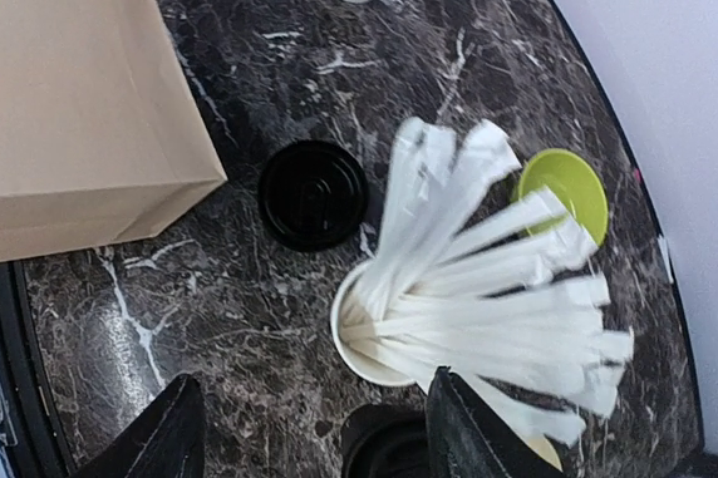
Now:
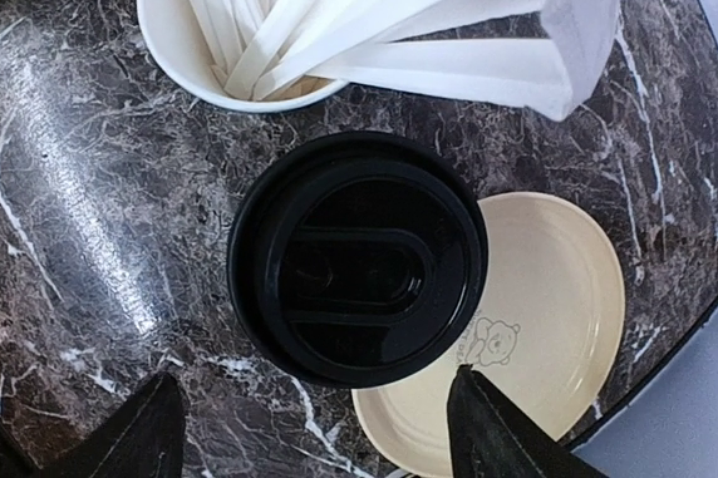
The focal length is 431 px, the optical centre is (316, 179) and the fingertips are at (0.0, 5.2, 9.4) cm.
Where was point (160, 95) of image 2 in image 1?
[289, 329]
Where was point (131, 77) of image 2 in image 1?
[271, 311]
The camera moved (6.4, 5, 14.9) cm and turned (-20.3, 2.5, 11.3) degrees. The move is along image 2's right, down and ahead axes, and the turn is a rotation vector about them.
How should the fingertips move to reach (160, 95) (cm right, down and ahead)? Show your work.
Match in image 1: (289, 329)
Lens distortion: too large to triangulate
Depth ≈ 23.5 cm
Right of the camera ≈ -9.0 cm
Down from the camera ≈ -4.8 cm
Offset = (right, down, depth) - fingertips = (-9.0, -4.8, 23.5) - (0.0, 5.2, 9.4) = (-9.0, -10.0, 14.1) cm
If I closed now, would that point be between the fingertips? no
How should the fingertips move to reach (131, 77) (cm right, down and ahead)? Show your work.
Match in image 1: (271, 311)
Lens distortion: too large to triangulate
Depth ≈ 23.3 cm
Right of the camera ≈ -10.9 cm
Down from the camera ≈ -6.0 cm
Offset = (right, down, depth) - fingertips = (-10.9, -6.0, 23.3) - (0.0, 5.2, 9.4) = (-10.9, -11.2, 13.9) cm
If I closed now, would that point be between the fingertips? no
